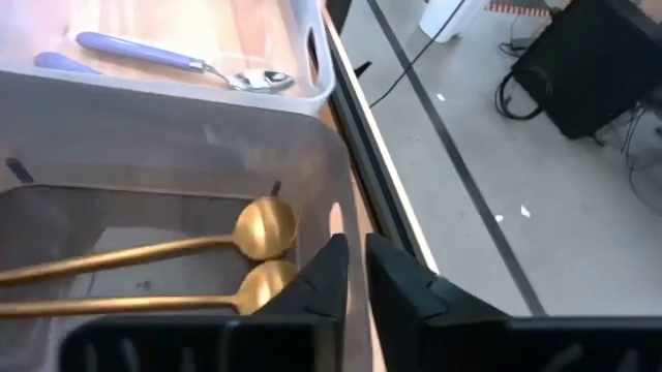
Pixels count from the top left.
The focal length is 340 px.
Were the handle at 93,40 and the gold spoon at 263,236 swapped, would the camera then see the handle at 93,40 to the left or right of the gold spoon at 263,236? right
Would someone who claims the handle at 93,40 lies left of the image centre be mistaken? no
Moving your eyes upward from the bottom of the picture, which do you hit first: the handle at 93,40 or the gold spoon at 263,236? the gold spoon
